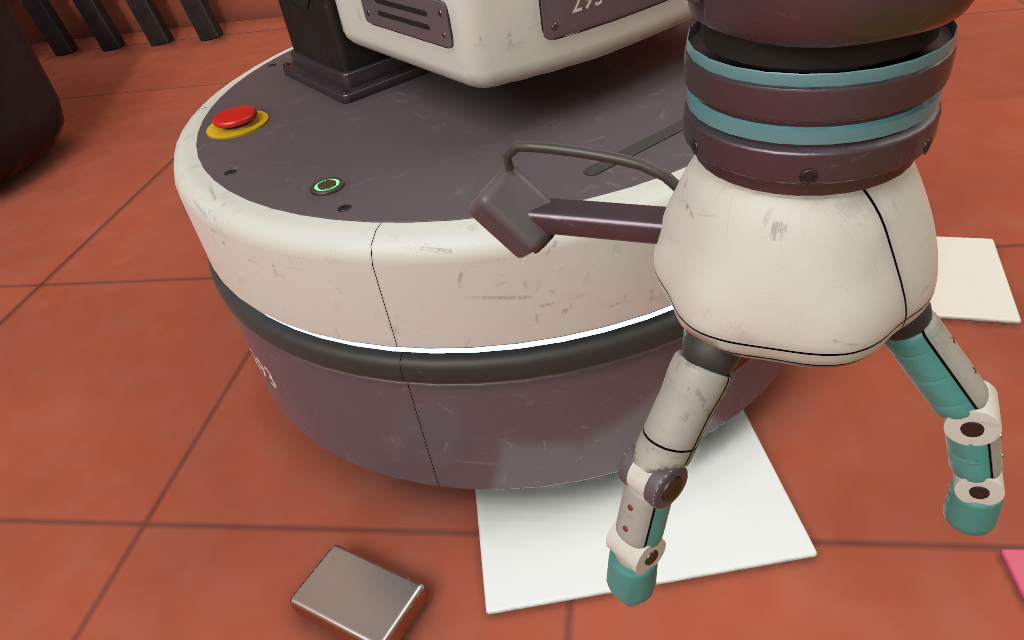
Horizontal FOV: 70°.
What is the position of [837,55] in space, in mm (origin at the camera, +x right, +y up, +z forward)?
(67, 54, 150)

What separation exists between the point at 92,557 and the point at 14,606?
2.22 inches

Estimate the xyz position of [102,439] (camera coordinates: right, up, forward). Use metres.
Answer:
(-0.372, -0.109, 0.660)

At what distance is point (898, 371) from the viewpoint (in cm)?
59.5

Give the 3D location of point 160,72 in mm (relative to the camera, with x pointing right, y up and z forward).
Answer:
(-750, 528, 1551)

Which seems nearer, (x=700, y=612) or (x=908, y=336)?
(x=908, y=336)

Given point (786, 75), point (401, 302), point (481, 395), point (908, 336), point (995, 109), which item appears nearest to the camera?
point (786, 75)

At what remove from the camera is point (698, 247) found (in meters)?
0.192

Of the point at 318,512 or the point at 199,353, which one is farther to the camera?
the point at 199,353

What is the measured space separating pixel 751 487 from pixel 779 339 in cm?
36.8

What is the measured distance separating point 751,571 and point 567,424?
155 mm

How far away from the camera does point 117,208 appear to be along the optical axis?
1044 millimetres

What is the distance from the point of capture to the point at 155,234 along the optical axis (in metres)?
0.964

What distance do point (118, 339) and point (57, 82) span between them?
3.725ft

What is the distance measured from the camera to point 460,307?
411mm

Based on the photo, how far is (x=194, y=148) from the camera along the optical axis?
0.536 m

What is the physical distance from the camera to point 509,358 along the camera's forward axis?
1.418 ft

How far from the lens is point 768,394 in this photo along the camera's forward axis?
0.594 metres

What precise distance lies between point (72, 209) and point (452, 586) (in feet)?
2.936

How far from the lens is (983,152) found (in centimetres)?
84.5

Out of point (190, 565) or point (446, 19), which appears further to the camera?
point (190, 565)

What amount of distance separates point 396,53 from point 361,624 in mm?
376

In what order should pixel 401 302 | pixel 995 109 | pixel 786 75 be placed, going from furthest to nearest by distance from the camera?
pixel 995 109 → pixel 401 302 → pixel 786 75
